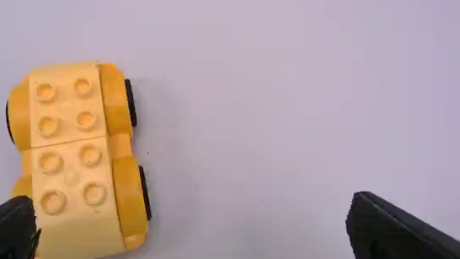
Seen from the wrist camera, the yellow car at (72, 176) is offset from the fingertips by 5 centimetres to the left.
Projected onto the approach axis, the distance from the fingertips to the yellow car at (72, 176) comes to 4 centimetres.
